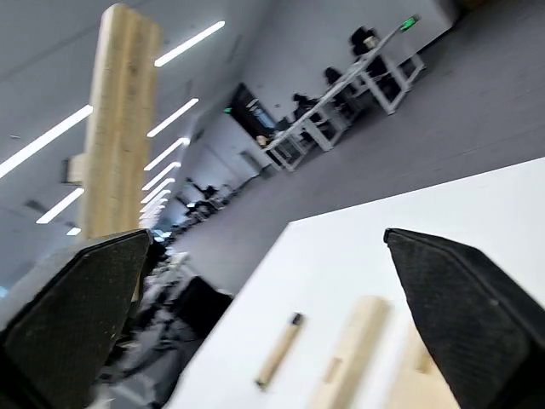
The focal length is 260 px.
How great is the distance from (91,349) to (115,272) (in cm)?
2.1

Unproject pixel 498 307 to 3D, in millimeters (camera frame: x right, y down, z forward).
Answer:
(46, 17, 51)

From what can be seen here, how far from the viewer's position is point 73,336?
0.194ft

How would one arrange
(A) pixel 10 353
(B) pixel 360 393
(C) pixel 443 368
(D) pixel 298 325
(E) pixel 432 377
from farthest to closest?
1. (D) pixel 298 325
2. (B) pixel 360 393
3. (E) pixel 432 377
4. (C) pixel 443 368
5. (A) pixel 10 353

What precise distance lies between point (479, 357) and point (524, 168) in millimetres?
417

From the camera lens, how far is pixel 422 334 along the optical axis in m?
0.076

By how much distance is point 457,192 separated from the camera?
1.306ft

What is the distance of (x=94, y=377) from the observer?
6.5 cm

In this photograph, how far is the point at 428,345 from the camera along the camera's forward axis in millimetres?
73

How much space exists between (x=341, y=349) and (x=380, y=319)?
0.202 ft

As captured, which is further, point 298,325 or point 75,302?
point 298,325

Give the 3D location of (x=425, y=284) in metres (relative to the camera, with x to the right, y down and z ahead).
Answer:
(0.045, 0.018, 0.075)

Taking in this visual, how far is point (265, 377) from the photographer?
39.3 centimetres

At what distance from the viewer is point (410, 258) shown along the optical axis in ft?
0.269

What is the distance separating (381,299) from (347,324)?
0.232ft

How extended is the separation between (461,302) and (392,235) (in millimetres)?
35

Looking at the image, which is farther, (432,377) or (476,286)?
(432,377)

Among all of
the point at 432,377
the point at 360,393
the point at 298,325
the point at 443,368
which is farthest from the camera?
the point at 298,325

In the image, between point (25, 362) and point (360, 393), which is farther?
point (360, 393)

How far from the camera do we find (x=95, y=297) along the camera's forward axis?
0.068m

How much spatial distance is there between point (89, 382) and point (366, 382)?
30.8 centimetres

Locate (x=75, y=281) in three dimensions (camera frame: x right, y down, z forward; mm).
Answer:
(-46, 14, 61)

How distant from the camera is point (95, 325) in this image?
0.067 metres
